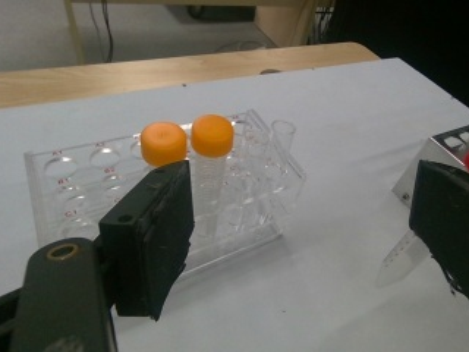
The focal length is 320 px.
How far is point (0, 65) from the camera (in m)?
1.445
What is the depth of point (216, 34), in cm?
206.7
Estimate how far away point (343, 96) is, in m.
0.442
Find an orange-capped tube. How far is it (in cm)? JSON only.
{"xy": [163, 135], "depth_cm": 14.5}
